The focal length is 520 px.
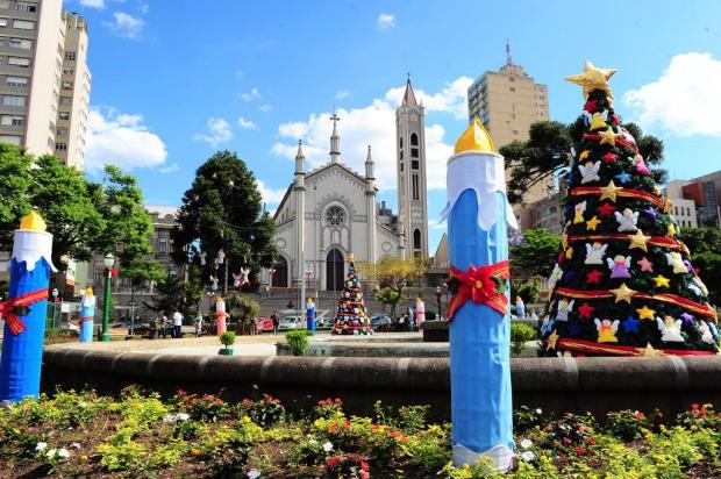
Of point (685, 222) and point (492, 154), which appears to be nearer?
point (492, 154)

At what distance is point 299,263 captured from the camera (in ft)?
179

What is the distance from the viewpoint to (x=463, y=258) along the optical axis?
414 centimetres

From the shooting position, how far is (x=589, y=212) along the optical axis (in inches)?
301

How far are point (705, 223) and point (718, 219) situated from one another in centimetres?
191

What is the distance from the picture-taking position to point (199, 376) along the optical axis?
652cm

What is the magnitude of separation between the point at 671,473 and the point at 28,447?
555 cm

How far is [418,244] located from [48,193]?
4034 cm

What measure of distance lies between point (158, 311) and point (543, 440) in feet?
112

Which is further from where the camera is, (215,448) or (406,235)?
(406,235)

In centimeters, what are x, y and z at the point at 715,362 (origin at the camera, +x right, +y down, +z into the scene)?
(362, 125, 527)

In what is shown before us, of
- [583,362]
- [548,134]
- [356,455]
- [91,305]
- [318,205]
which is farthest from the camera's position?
[318,205]

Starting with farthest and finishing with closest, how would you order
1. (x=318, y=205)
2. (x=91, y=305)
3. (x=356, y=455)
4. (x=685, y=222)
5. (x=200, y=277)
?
(x=685, y=222) → (x=318, y=205) → (x=200, y=277) → (x=91, y=305) → (x=356, y=455)

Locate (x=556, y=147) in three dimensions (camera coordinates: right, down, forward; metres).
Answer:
(11.96, -5.64, 31.55)

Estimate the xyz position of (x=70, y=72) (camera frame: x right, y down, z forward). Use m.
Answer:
(-33.73, -19.40, 60.09)

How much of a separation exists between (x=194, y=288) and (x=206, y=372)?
30198 mm

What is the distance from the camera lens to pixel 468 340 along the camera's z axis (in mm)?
4023

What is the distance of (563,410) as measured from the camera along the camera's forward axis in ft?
17.1

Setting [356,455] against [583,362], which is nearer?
[356,455]

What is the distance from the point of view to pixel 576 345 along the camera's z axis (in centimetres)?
687

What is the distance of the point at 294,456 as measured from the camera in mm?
4230

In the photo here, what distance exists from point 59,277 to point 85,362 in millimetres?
43507

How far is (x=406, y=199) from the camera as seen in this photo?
63344 mm
